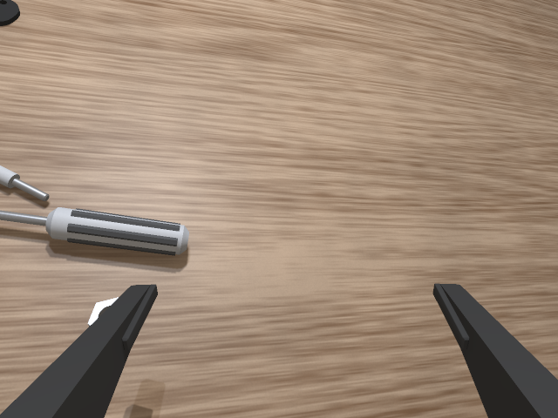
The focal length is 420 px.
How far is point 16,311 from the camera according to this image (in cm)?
18.8

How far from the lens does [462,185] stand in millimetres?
305

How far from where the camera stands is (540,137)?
363mm

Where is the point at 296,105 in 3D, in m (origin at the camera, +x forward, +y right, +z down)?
(0.299, 0.012, -0.073)

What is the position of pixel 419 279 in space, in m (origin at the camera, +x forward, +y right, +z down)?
(0.254, 0.085, 0.042)

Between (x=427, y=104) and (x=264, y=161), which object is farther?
(x=427, y=104)

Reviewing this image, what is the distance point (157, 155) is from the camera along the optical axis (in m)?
0.247

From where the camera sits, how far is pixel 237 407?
0.192 m

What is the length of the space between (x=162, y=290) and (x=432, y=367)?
0.148 meters

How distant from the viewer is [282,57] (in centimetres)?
32.0

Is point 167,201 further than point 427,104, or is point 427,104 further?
point 427,104

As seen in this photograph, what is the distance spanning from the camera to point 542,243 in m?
0.298

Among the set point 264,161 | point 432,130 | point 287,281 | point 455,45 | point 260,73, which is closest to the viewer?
point 287,281

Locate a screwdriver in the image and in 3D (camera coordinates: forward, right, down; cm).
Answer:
(92,227), at (20.0, -8.6, 0.9)

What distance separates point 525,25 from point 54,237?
506 millimetres

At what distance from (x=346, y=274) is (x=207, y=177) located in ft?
0.322

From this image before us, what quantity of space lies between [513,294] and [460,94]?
18.0cm

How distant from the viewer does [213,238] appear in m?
0.231
